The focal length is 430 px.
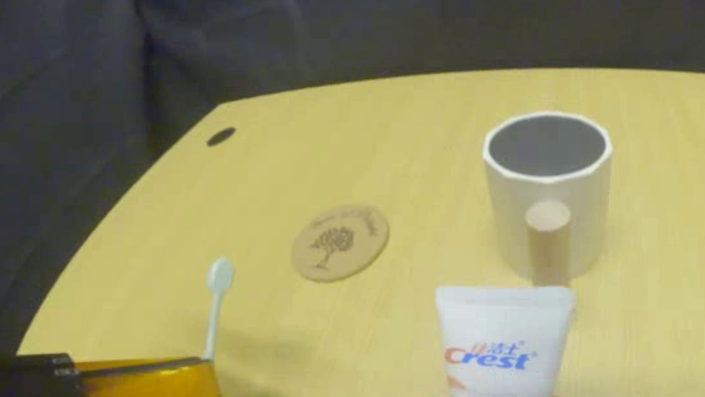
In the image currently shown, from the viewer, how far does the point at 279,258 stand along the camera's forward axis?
14.46 inches

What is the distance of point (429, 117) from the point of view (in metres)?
0.49

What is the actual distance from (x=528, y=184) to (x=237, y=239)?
12.00 inches

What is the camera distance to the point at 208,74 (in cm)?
90.1

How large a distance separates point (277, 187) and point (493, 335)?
1.276 feet

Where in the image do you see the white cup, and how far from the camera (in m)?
[548,183], 0.192 m

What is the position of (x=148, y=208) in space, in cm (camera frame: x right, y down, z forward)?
(-30.9, 0.9, 56.2)

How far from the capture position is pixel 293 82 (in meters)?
0.81

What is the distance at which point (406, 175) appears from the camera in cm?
40.4

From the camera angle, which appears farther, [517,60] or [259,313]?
[517,60]

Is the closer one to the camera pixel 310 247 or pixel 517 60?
pixel 310 247

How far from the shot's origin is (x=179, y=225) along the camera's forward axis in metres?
0.49

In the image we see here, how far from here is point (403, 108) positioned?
539mm

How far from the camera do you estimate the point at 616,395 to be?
166 mm

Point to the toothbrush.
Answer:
(220, 280)

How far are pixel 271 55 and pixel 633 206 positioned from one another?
0.73m

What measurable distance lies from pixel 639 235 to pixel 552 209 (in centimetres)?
13.4

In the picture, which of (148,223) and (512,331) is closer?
(512,331)

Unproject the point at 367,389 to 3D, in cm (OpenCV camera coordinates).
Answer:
(0.1, 13.1, 23.4)
